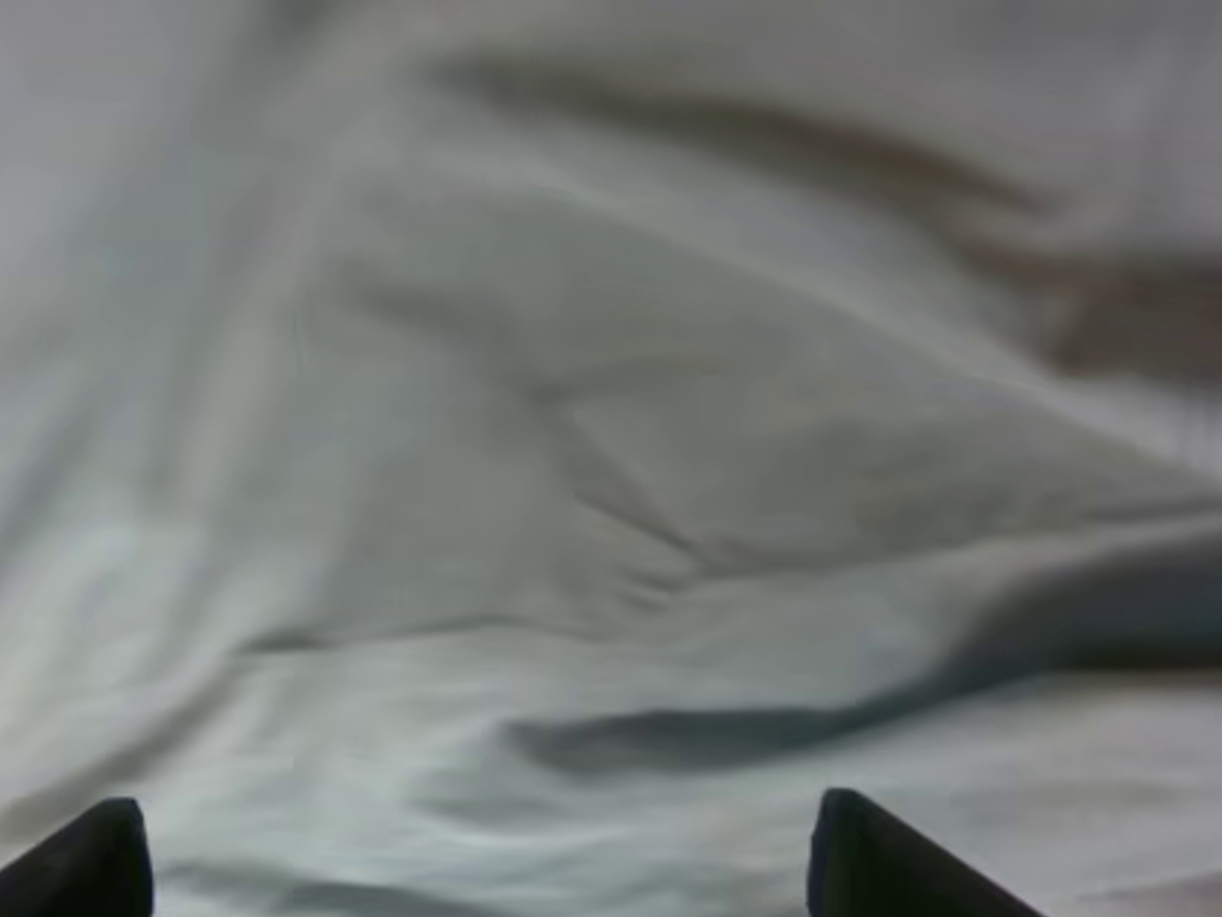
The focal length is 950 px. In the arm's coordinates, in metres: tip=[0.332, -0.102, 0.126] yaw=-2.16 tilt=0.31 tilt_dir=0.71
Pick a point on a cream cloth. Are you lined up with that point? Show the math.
Cream cloth: at (426, 440)
Where the gripper would land: (653, 479)
Offset right in the image ~ -0.056 m
Offset up in the image ~ 0.005 m
Image right, in the arm's axes = (cos(yaw), sin(yaw)) = (cos(-2.16), sin(-2.16)) = (-0.556, -0.831)
Image up, in the arm's axes = (-sin(yaw), cos(yaw)) = (0.831, -0.556)
Move = offset right * image right + offset up * image up = -0.056 * (-0.556, -0.831) + 0.005 * (0.831, -0.556) = (0.035, 0.044) m
New position = tip + move = (0.332, -0.102) + (0.035, 0.044) = (0.367, -0.058) m
Distance to move = sqrt(0.035**2 + 0.044**2) = 0.056 m
Lined up (within 0.02 m)? 0.056 >= 0.02, so no
